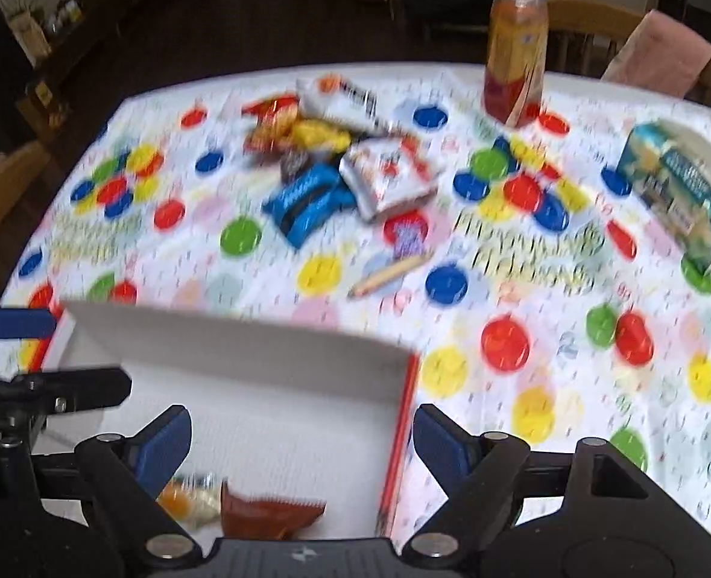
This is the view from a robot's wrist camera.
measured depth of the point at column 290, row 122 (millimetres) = 472
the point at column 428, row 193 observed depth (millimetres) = 437
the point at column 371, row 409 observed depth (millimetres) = 348
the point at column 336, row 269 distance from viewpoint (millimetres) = 420
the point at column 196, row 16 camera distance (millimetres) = 2434
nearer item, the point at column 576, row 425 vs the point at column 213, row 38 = point at column 576, row 425
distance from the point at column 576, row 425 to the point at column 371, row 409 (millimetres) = 169
